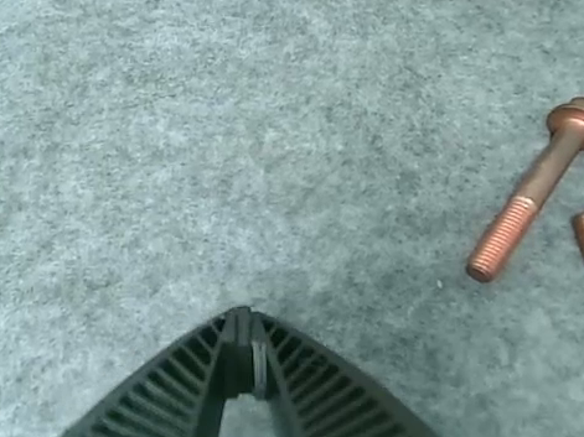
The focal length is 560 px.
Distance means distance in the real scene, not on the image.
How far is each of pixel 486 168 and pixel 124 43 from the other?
142mm

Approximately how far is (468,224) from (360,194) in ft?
0.123

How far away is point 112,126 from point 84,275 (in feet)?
0.182

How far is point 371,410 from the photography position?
9.5 cm

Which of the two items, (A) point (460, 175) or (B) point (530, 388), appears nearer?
(B) point (530, 388)

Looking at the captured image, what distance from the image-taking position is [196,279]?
17.7 centimetres

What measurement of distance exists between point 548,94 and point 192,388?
0.179 m

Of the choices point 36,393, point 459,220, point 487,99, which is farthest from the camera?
point 487,99

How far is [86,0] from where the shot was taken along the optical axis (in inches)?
8.71

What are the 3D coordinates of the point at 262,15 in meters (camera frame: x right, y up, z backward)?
(-0.012, 0.081, -0.224)

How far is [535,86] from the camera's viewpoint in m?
0.216

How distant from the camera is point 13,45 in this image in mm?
211

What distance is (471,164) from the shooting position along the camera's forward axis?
200 mm

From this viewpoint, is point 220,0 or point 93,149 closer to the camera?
point 93,149

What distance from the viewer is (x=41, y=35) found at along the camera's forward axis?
21.3 cm

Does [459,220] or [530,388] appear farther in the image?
[459,220]

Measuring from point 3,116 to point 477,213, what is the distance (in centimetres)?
16.9

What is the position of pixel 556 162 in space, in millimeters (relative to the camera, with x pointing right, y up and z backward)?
(89, 19, -190)

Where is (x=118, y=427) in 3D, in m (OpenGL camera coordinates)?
(-0.028, -0.034, -0.090)

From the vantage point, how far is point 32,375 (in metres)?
0.162

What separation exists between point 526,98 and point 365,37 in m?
0.065

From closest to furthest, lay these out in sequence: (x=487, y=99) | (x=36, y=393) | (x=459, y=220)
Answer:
(x=36, y=393)
(x=459, y=220)
(x=487, y=99)

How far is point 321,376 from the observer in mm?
104
